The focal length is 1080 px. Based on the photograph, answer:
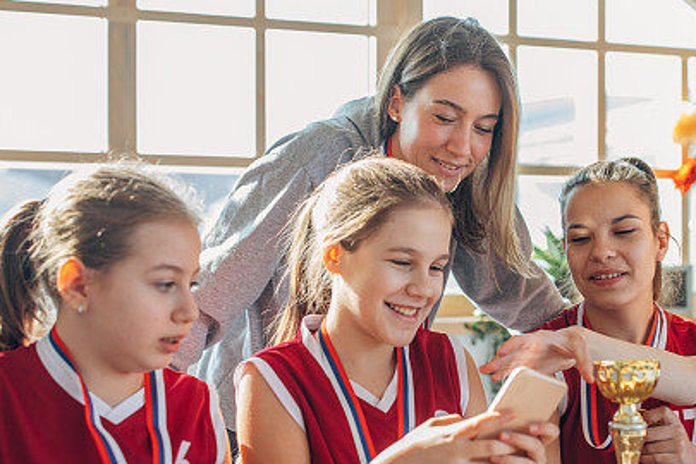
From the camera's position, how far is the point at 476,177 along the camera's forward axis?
221cm

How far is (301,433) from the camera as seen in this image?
164 cm

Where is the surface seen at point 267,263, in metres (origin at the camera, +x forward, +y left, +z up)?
(2.18, 0.16, -0.06)

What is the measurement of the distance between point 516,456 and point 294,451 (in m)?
0.41

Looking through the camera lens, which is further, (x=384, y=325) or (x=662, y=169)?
(x=662, y=169)

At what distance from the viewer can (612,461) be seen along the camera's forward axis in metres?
1.91

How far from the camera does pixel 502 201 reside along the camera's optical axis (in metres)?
2.23

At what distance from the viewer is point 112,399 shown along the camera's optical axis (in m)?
1.53

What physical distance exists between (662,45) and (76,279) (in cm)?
372

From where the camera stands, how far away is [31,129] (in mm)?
3988

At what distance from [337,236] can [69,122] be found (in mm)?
2484

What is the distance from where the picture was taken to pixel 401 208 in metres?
1.72

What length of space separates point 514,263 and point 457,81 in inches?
16.6

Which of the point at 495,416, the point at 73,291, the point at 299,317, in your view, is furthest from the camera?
the point at 299,317

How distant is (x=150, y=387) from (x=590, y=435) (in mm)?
823

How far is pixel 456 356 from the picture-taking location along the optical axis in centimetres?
183

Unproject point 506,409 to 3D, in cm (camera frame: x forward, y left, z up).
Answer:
(128, -19, -21)

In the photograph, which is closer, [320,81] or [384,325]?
[384,325]

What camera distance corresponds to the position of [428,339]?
1839 mm

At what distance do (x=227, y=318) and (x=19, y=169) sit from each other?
2.03 m

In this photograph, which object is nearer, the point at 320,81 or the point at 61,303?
the point at 61,303

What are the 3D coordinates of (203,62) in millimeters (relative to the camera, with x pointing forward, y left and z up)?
(4138, 529, 626)

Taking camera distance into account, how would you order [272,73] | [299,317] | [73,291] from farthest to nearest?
[272,73], [299,317], [73,291]
